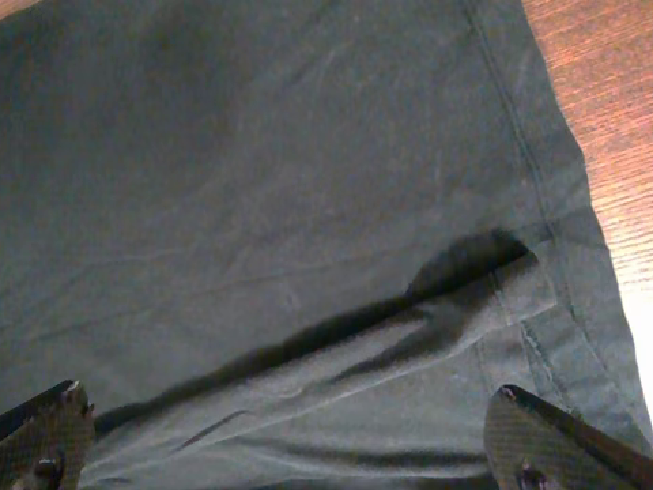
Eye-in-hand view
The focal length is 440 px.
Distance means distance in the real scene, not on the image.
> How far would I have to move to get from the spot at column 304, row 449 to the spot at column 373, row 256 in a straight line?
126 mm
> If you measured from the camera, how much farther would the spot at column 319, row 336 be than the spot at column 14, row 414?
187 mm
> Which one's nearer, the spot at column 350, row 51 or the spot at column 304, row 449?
The spot at column 350, row 51
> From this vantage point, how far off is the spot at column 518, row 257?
236 mm
